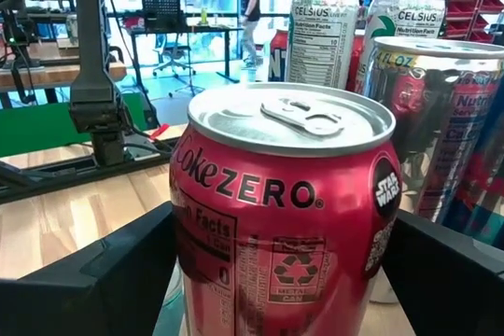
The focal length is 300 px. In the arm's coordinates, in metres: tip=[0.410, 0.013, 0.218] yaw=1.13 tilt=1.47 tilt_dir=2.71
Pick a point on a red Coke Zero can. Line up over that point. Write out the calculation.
Red Coke Zero can: at (279, 215)
Spot straight below the gripper: (283, 216)
Error right in the image: about -0.004 m
Error up in the image: about -0.034 m
Image right, in the arm's axes = (cos(yaw), sin(yaw)) = (cos(1.13), sin(1.13)) = (0.427, 0.904)
Image up, in the arm's axes = (-sin(yaw), cos(yaw)) = (-0.904, 0.427)
Move = error right * image right + error up * image up = -0.004 * (0.427, 0.904) + (-0.034) * (-0.904, 0.427) = (0.029, -0.018) m
New position = tip + move = (0.410, 0.013) + (0.029, -0.018) = (0.439, -0.005) m
Length of the move = sqrt(0.029^2 + (-0.018)^2) = 0.034 m
Already lined up (within 0.02 m)? 0.034 >= 0.02, so no
